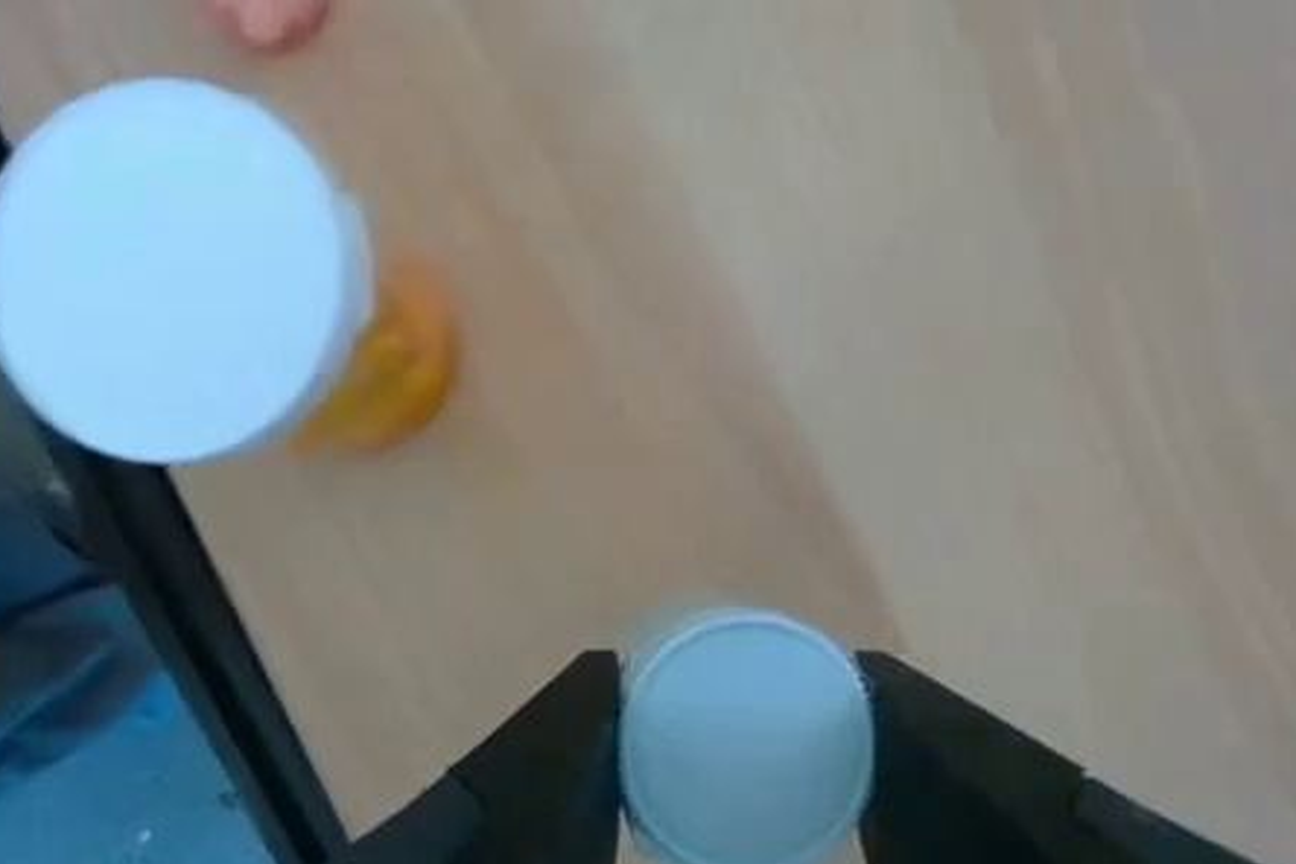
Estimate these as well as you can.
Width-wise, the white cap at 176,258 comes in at 4.5 centimeters.
